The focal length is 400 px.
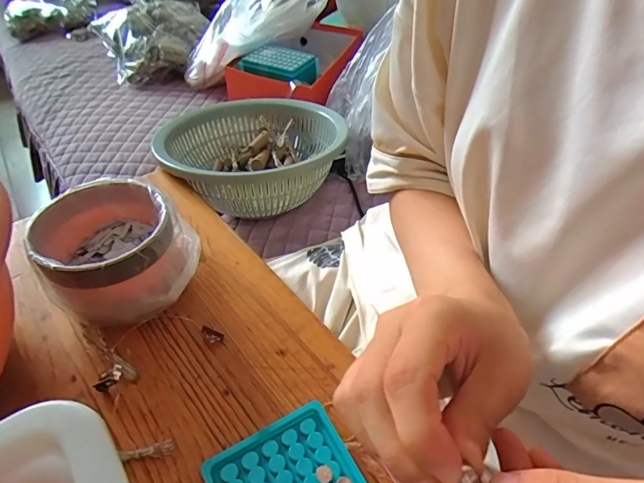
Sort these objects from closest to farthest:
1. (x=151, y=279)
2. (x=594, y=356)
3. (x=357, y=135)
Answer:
(x=594, y=356) → (x=151, y=279) → (x=357, y=135)

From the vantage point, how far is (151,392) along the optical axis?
1.066 ft

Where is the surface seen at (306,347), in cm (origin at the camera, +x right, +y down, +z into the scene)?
(-1.4, 9.6, 35.9)

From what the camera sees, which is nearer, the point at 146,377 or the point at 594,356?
the point at 594,356

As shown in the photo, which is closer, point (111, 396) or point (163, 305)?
point (111, 396)

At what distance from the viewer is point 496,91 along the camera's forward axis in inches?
8.40

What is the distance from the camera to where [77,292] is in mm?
327

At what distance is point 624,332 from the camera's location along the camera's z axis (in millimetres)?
175

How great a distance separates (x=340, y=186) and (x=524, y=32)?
47.2 cm

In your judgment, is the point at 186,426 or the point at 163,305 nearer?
the point at 186,426

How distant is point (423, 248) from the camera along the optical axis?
29.3 cm

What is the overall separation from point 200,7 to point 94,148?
1.608 feet

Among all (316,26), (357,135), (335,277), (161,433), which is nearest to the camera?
(161,433)

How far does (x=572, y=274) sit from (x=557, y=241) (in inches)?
0.86

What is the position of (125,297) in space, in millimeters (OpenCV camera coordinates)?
(-172, 49, 349)

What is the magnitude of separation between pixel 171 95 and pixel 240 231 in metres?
0.422

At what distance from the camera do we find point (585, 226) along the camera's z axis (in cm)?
19.5

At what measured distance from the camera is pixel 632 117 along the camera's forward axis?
16.5cm

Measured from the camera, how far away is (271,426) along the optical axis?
0.298 m

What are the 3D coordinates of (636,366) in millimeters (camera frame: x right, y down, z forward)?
(135, 54, 171)

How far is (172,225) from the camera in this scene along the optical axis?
358mm

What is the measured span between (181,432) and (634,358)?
0.293m

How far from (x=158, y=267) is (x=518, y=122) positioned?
301 millimetres
